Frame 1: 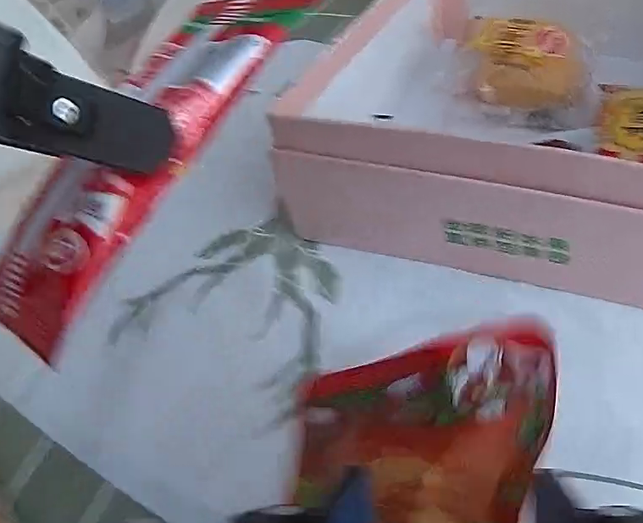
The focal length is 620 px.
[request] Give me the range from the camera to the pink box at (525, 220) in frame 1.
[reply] 21.2 centimeters
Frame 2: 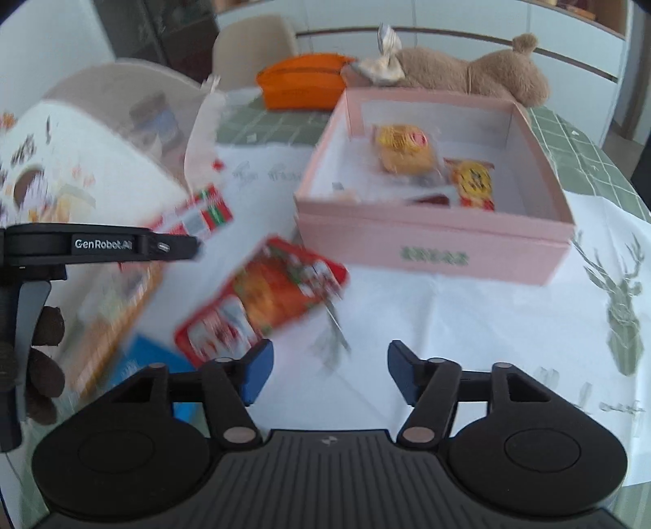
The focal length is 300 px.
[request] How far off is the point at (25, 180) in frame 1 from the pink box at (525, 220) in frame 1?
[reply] 31.1 centimeters
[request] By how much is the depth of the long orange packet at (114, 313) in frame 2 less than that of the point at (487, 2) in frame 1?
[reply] 13.3 centimeters
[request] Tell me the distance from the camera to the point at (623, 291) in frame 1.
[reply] 21.3 centimeters
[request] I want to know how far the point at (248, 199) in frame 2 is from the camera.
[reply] 30.6 centimeters
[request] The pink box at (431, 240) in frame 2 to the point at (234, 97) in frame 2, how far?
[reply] 53.2 centimeters
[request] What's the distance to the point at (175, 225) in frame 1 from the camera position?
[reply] 31.7 centimeters
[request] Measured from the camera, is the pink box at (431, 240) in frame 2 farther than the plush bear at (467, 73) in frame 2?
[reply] nope
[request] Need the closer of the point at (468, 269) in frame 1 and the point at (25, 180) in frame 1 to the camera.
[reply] the point at (468, 269) in frame 1
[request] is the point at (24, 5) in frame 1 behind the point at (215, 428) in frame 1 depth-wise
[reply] yep
